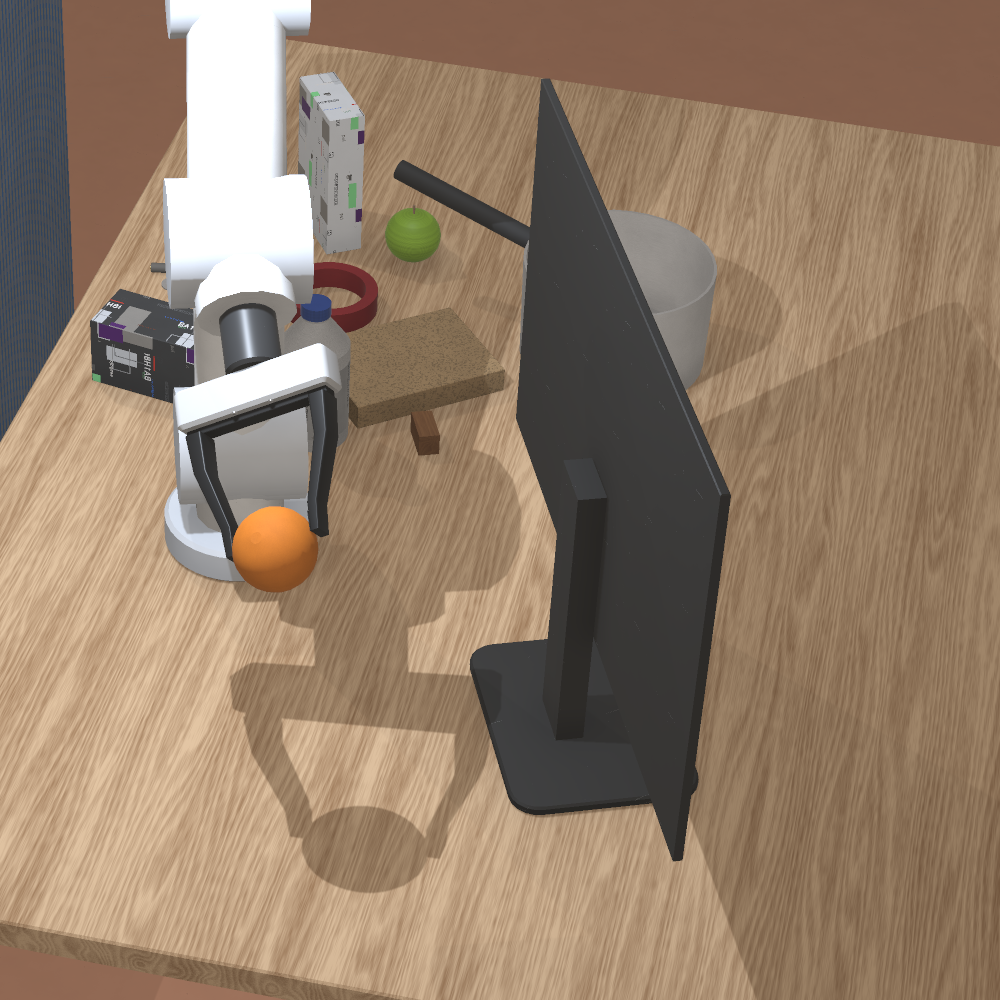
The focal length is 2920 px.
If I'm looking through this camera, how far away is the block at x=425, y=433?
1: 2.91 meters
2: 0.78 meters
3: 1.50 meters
1
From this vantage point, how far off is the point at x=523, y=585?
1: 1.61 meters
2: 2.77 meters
2
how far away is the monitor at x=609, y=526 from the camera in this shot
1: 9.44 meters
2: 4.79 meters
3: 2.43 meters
3
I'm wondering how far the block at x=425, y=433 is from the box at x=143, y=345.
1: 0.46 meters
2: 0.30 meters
2
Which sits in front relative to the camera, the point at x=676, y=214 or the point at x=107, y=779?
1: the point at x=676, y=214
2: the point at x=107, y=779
2
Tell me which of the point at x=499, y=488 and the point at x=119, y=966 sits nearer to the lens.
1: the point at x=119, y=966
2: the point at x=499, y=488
1
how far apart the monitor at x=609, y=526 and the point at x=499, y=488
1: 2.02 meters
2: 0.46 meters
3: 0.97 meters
2
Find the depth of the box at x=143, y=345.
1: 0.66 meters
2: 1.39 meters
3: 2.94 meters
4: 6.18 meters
3
